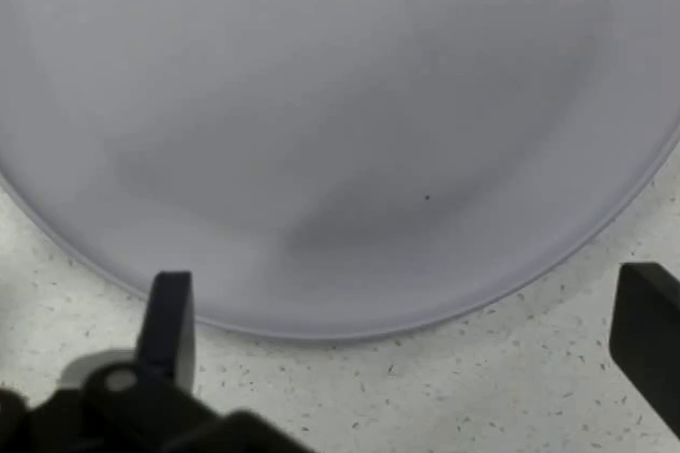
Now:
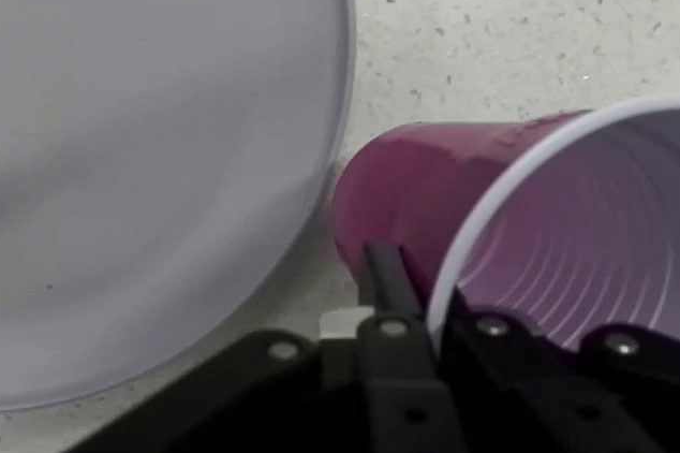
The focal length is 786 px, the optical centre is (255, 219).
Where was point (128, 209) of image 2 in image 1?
[515, 121]
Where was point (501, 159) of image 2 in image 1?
moved
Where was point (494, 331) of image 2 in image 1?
on the gripper
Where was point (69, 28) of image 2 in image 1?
out of view
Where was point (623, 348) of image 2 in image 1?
on the gripper
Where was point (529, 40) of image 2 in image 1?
out of view
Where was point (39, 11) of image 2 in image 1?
out of view
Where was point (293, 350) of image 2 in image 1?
on the gripper
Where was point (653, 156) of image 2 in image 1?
out of view
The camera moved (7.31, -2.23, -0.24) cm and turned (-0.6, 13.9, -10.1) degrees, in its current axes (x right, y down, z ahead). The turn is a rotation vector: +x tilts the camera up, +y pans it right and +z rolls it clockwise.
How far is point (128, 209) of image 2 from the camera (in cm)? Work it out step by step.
In image 1: (515, 121)
Lens distortion: small
With the camera's turn undone = (515, 121) rotated by (0.6, -13.9, 10.1) degrees = (330, 146)
Shift in x = 330 - 128 = 202 px
Pixels from centre = 330 - 255 = 75 px
Depth = (focal length × move right - pixels from centre × move ahead) / shift = (786 × 7.31 - 75 × (-0.24)) / 202 = (5745.66 - (-18)) / 202 = 5763.66 / 202 = 28.5 cm
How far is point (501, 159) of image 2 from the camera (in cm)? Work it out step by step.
In image 1: it moved, so can't triangulate
Estimated depth ≈ 13.8 cm
